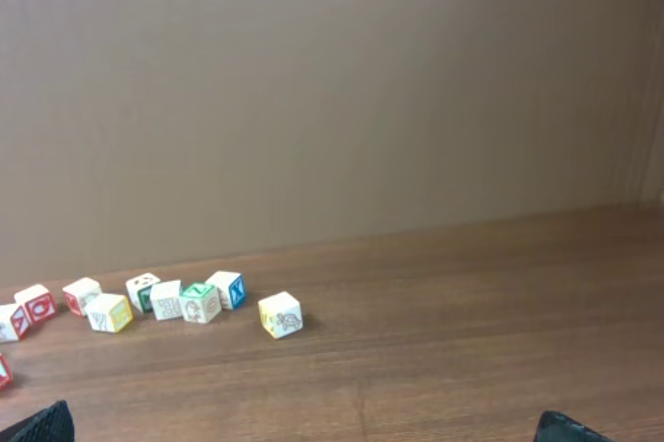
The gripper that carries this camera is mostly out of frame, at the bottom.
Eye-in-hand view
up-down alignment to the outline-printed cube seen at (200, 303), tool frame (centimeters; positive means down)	17
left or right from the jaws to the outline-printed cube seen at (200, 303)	left
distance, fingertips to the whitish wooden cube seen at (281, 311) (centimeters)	35
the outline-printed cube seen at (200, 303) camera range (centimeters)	48
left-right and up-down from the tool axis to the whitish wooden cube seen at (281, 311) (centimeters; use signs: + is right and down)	(-2, 16)
